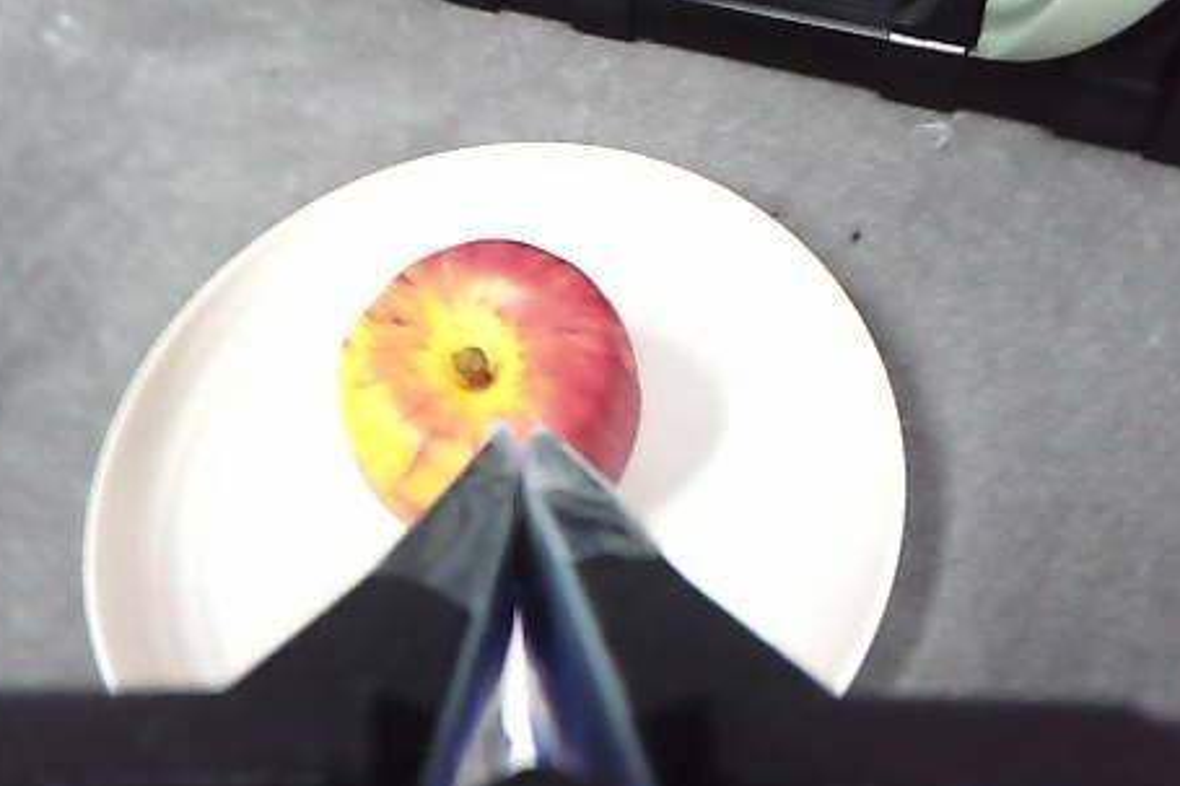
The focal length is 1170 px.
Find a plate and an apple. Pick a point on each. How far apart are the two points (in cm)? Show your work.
Plate: at (232, 514), depth ≈ 31.1 cm
Apple: at (491, 333), depth ≈ 26.3 cm
Gap in the image plane ≈ 8.7 cm
Depth gap = 31.1 - 26.3 = 4.8 cm
Total distance = sqrt(gap in the image plane^2 + depth gap^2) = sqrt(8.7^2 + 4.8^2) = 9.9 cm
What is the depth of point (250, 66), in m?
0.436
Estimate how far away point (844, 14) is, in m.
0.389
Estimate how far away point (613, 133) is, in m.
0.383
